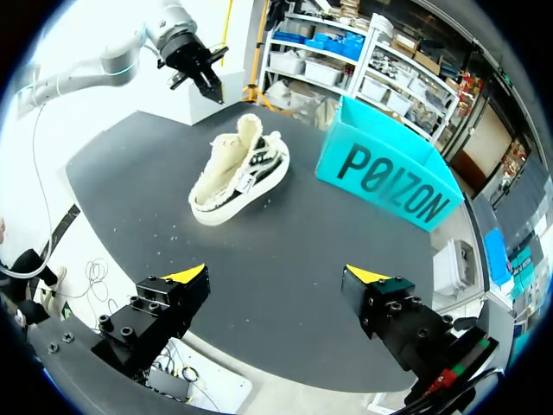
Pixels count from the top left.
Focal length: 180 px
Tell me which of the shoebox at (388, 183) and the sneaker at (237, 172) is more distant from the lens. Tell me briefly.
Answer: The shoebox.
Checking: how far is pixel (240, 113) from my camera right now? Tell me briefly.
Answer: Looks like 58.6 cm.
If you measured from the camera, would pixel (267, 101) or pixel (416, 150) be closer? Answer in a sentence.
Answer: Pixel (416, 150) is closer.
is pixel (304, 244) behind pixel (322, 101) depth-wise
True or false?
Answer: false
